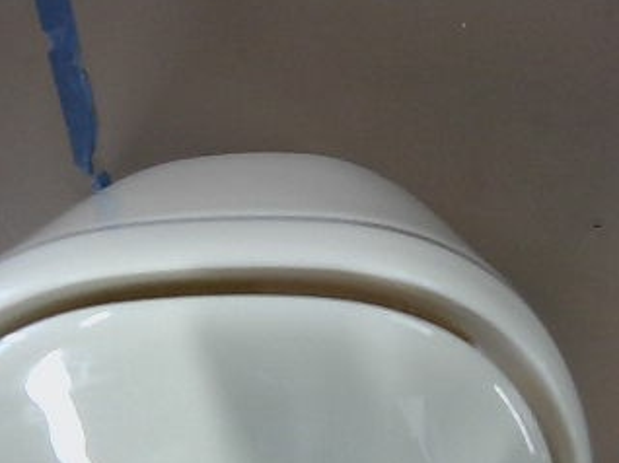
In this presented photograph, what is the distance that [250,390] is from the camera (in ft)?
0.557

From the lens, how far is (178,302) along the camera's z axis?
0.547 ft

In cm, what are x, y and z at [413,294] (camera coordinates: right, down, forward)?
(2.0, 1.2, 16.7)

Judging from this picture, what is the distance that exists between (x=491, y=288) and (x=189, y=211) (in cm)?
6.2

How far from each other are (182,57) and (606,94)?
5.52 inches

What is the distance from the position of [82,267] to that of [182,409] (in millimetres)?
33

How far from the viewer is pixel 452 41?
29.3 centimetres

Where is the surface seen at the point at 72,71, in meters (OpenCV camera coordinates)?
(-0.075, -0.051, 0.294)

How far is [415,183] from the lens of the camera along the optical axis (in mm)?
303

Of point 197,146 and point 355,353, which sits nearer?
point 355,353

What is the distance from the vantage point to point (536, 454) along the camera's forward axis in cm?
17.1

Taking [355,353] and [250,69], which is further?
[250,69]

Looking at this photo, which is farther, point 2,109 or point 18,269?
point 2,109

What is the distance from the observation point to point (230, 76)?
0.295 metres

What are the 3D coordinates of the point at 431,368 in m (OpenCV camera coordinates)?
(0.023, 0.026, 0.168)

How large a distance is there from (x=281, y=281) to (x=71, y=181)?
153 mm

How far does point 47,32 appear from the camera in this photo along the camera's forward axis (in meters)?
0.291

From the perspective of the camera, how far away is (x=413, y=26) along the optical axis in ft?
0.958

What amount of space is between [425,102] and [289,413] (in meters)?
0.155

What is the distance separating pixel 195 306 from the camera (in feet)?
0.547

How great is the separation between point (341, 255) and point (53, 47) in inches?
6.48
